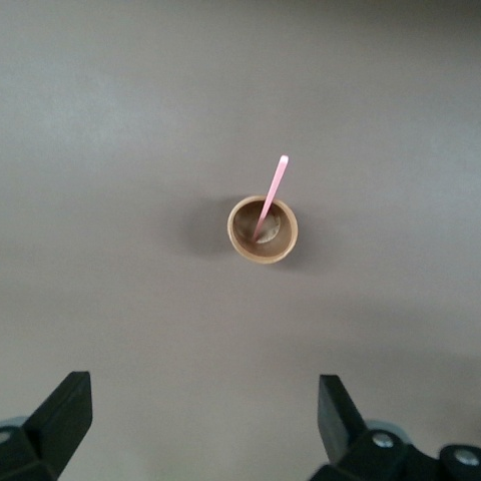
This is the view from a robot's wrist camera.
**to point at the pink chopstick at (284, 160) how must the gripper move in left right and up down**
6.2 cm to the right, then 11.3 cm up

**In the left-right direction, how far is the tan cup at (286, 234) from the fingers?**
8.1 cm to the right

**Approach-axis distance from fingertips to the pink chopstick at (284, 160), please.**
~22.8 cm

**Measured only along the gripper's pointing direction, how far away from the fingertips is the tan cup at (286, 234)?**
~34.4 cm

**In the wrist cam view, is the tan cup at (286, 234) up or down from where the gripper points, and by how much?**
2.9 cm up

